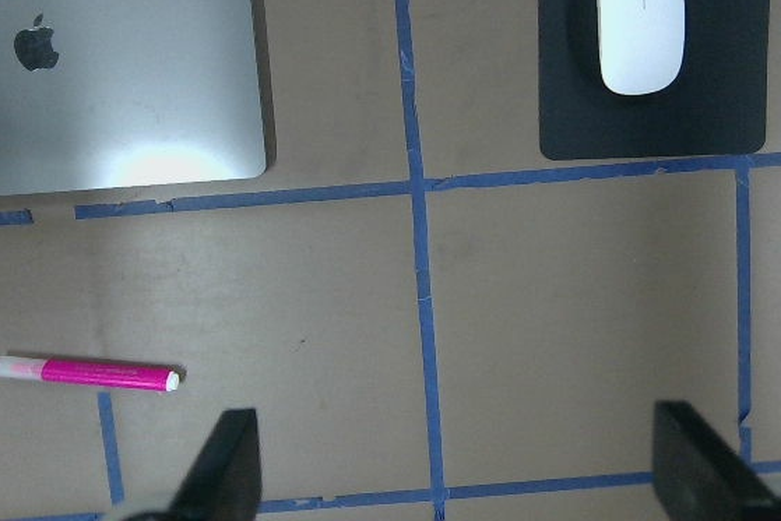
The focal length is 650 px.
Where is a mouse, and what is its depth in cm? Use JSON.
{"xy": [640, 10], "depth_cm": 43.7}
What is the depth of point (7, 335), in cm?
48.4
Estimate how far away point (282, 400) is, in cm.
49.1
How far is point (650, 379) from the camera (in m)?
0.49
